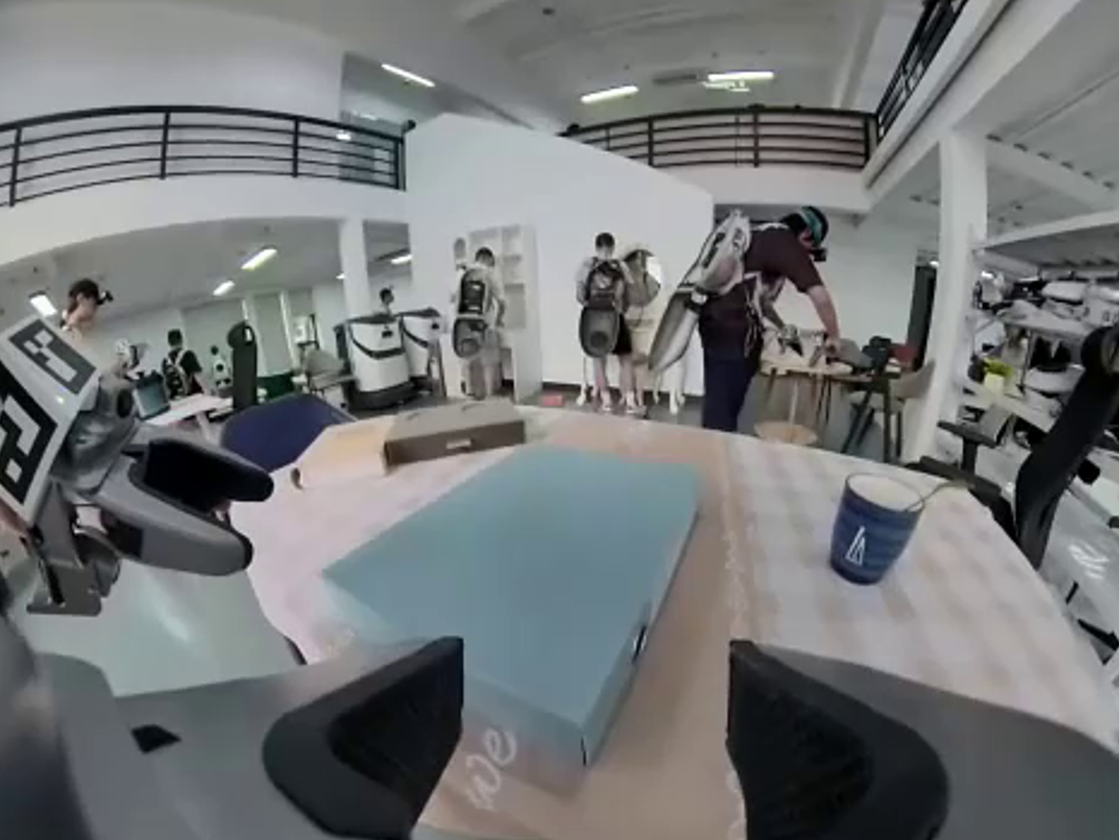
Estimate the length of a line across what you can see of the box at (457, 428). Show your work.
True size: about 23.7 cm
Opposite edges: (387, 440), (522, 418)
Apparent size = sqrt((522 - 387)^2 + (440 - 418)^2) = 137 px
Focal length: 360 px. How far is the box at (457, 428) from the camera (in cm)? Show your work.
Distance = focal length * true size / apparent size = 360 * 23.7 / 137 = 62.3 cm
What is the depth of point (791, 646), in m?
0.25
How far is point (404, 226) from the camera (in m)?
4.28
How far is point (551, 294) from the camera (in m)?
3.74
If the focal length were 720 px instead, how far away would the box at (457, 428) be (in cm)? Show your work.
Distance = focal length * true size / apparent size = 720 * 23.7 / 137 = 124.6 cm
